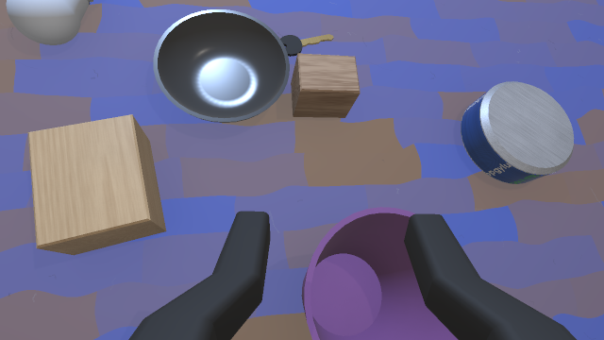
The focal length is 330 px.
Query: What's the depth of the bowl at (221, 65) in this frame?
Result: around 279 millimetres
Query: What's the depth of the cup at (367, 282) in this frame?
Result: around 240 millimetres
Query: What's the depth of the key at (298, 43) in this frame?
Result: around 300 millimetres
Query: What's the depth of point (76, 35) in this frame?
Result: around 271 millimetres
Query: What's the depth of the block at (324, 85) in this frame?
Result: around 244 millimetres
